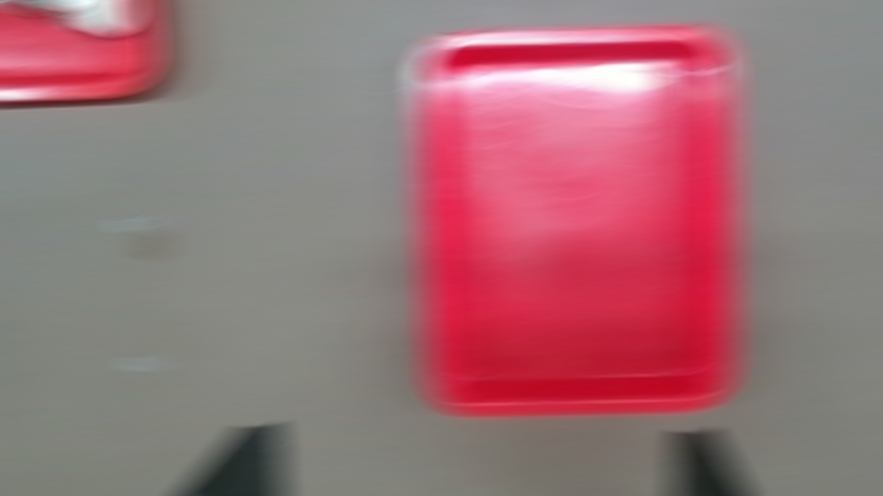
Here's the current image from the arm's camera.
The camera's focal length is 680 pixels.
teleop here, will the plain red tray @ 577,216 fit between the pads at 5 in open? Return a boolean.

False

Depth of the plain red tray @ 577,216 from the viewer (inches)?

23.6 in.

